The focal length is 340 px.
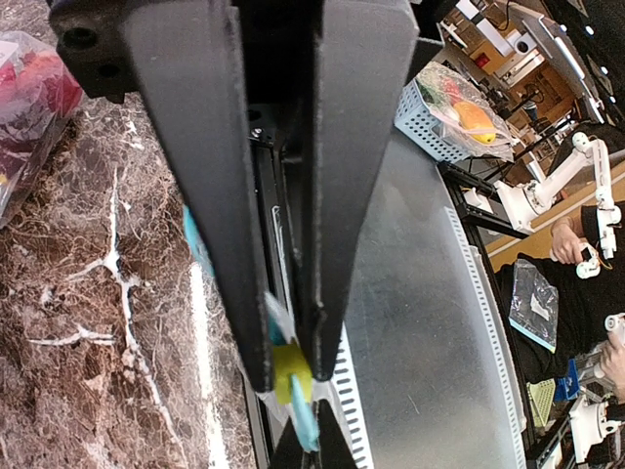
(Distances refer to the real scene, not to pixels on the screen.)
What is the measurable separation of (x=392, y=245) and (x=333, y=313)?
1.398 ft

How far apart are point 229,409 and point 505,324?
0.572m

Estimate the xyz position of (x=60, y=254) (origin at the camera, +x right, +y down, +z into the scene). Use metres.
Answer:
(-0.205, 0.015, 0.230)

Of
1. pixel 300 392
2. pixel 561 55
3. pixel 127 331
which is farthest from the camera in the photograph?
pixel 561 55

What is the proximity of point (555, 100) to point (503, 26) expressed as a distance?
4.710 m

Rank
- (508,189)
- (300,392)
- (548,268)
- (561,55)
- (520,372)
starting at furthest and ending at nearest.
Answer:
(508,189) → (548,268) → (520,372) → (561,55) → (300,392)

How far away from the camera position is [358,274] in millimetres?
408

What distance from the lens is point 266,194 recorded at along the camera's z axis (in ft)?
1.268

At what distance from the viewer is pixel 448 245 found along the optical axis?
0.569 meters

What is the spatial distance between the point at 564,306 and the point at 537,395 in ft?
1.720

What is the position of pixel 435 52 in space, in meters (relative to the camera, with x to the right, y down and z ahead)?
(0.037, -0.052, 0.080)

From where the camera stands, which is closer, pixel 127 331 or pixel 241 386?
pixel 127 331

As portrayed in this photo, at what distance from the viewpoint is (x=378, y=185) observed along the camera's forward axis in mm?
527

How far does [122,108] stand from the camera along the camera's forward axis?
32.8 cm

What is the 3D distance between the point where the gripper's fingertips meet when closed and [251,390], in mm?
202

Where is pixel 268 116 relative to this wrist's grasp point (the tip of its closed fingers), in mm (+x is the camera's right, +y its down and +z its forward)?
(-14, -91, 8)

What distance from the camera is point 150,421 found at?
0.700ft

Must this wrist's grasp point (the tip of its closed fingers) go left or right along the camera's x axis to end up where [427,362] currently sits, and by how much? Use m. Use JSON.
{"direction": "right", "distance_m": 0.161}

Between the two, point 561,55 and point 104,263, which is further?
point 561,55

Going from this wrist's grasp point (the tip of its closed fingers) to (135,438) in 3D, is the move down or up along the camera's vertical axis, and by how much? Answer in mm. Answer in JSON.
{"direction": "down", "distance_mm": 99}

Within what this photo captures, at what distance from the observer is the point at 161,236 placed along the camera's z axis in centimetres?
29.2

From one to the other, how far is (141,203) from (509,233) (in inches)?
34.20

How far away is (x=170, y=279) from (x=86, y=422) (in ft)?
0.470

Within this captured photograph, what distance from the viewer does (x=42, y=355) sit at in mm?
188

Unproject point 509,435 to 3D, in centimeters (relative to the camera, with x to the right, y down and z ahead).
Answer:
(35.5, 34.5, 43.4)

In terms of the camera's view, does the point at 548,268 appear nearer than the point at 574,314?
No

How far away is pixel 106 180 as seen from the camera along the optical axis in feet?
0.930
